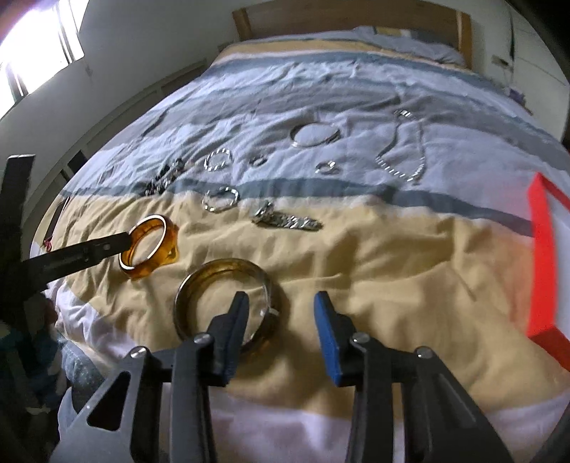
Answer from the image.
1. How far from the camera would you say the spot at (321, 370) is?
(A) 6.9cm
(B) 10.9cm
B
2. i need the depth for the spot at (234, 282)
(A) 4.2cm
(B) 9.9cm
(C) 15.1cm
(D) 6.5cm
C
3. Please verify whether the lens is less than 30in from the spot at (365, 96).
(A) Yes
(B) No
A
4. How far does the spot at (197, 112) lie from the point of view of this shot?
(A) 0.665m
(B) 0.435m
B
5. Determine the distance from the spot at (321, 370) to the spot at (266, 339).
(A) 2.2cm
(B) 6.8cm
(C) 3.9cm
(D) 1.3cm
C
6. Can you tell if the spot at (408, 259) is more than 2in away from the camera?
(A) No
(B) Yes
B
